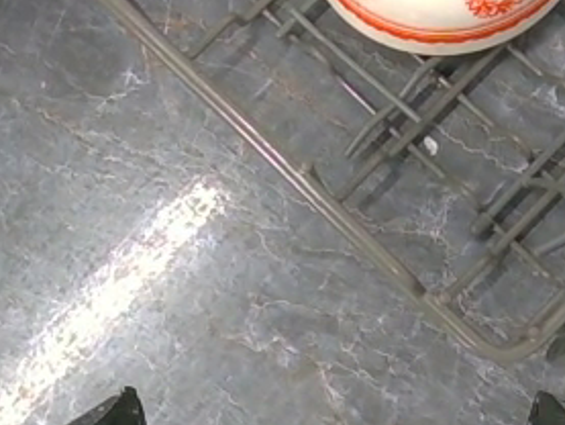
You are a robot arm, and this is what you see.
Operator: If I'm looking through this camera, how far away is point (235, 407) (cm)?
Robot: 32.7cm
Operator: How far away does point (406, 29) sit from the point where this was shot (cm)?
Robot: 31.3cm
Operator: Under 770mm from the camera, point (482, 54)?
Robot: yes
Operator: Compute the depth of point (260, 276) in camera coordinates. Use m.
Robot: 0.334m
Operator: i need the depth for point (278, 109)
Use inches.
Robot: 13.6in
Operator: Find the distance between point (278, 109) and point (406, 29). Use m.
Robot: 0.064m
